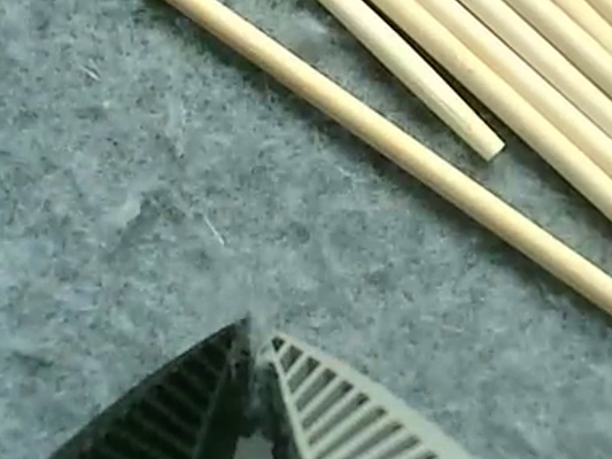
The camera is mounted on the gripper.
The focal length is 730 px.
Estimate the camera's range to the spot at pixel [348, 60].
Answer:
Somewhere near 140 mm.
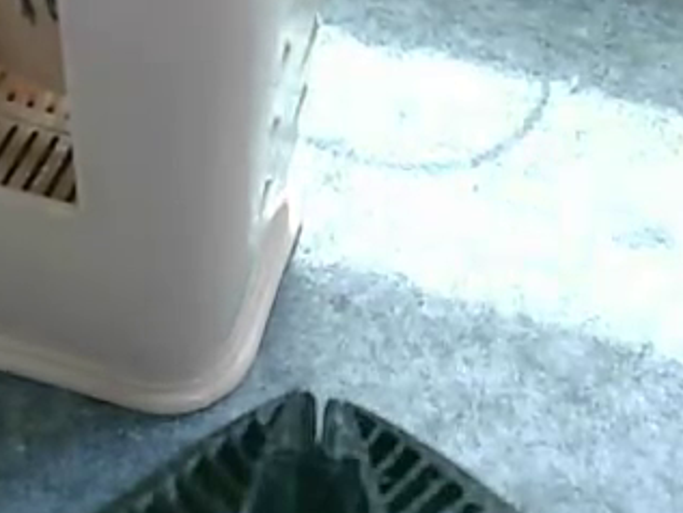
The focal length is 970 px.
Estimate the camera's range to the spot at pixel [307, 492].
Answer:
Somewhere near 113 mm.
